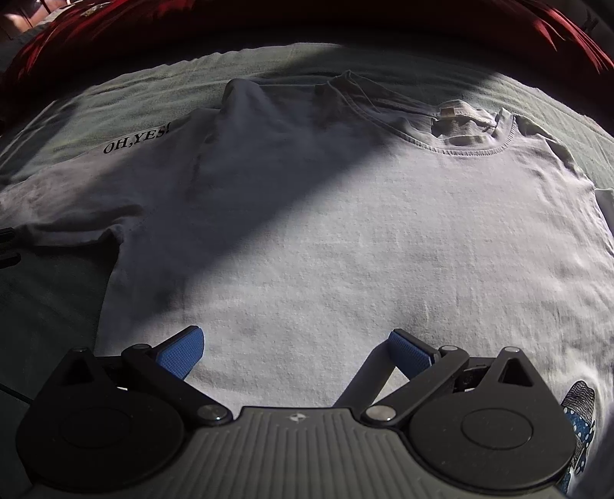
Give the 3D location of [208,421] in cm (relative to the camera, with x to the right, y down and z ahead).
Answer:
(-2.0, 3.4, 5.4)

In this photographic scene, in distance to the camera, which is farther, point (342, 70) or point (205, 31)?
point (205, 31)

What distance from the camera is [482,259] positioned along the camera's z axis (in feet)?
0.517

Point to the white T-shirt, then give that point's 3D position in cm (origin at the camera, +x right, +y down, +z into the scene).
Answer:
(345, 238), at (2.9, -1.6, 17.3)

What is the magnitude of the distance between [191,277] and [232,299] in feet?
0.104

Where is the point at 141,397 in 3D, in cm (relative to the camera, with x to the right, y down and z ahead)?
(-3.8, 3.2, 5.6)

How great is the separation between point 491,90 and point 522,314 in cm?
29.3

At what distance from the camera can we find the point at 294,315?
156mm

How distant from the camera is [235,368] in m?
0.147

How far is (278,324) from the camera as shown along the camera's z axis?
6.11 inches

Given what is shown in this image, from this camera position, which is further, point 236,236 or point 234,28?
point 234,28

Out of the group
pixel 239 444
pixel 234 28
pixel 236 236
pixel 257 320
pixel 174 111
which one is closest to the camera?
pixel 239 444

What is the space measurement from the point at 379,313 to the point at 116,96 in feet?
1.505

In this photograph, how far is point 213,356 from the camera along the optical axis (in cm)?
15.0

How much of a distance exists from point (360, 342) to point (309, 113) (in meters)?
0.199

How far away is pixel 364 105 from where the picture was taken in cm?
22.9

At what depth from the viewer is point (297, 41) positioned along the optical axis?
0.319m

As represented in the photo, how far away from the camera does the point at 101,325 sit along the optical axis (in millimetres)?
158
